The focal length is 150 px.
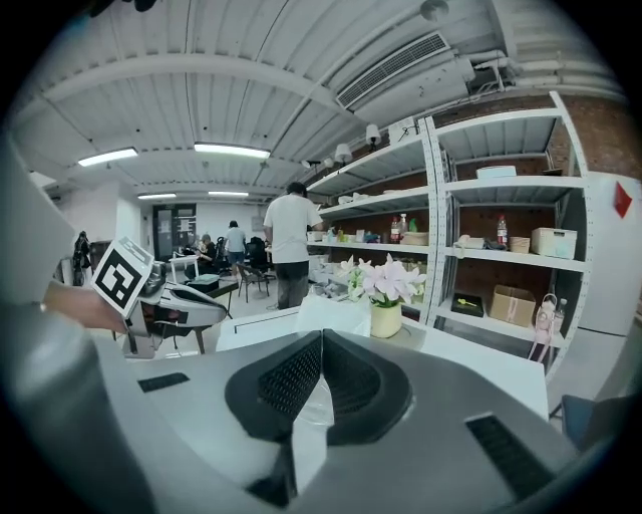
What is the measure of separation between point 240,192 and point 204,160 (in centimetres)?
165.6

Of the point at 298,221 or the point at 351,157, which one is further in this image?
the point at 351,157

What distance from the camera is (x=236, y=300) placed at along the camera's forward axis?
2.448 metres

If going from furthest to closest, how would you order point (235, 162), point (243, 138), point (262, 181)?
point (262, 181) → point (235, 162) → point (243, 138)

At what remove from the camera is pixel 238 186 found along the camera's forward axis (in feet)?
14.063

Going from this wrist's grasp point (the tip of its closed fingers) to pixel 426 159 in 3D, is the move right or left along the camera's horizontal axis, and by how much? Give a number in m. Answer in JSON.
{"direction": "right", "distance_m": 0.745}

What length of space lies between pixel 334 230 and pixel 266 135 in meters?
2.081

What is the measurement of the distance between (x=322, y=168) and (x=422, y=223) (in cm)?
242.9

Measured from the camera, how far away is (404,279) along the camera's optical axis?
1.017 ft

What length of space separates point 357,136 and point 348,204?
172.8cm

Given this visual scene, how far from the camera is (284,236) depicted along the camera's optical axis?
56.51 inches

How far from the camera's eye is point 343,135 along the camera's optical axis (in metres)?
2.209

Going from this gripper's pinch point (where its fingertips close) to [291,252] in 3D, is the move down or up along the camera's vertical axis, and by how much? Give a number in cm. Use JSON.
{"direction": "up", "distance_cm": 9.9}

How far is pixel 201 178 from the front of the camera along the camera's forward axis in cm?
333.0

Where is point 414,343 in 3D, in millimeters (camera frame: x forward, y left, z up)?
(298, -219, -205)

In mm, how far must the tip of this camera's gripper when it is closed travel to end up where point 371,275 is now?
237

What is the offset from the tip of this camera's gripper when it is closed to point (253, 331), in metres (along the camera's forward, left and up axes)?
(0.329, 0.213, -0.186)

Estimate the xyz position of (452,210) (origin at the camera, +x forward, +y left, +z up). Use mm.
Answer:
(1157, -1254, 449)

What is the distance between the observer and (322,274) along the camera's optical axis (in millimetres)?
2020

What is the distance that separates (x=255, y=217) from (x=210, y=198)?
6.161 feet

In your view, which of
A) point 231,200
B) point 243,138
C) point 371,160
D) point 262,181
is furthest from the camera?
point 231,200

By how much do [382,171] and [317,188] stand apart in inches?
38.62

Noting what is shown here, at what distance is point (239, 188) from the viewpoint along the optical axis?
169.29 inches

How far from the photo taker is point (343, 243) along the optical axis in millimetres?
1666

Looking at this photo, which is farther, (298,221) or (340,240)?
(340,240)

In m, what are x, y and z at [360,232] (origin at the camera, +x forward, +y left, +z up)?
(1.587, -0.414, 0.266)

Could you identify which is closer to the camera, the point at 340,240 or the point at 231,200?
the point at 340,240
